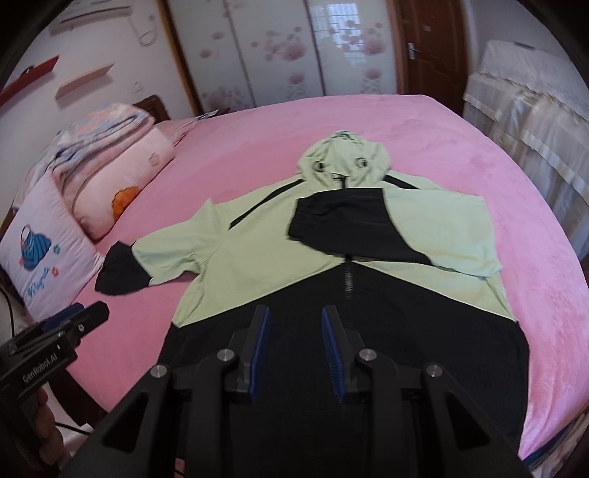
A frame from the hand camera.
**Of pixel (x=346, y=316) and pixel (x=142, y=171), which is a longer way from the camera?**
Pixel (x=142, y=171) is the more distant one.

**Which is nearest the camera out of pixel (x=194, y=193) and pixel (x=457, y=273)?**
Pixel (x=457, y=273) is the nearer one.

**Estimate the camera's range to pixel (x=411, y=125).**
Around 0.722 m.

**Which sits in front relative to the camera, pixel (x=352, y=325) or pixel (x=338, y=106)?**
The nearer one is pixel (x=352, y=325).

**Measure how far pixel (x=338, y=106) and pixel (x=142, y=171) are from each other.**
Estimated: 1.048 m.

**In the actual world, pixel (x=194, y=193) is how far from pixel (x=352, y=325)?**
approx 0.594 m

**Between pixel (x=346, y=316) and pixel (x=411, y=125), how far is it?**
approx 0.846 m

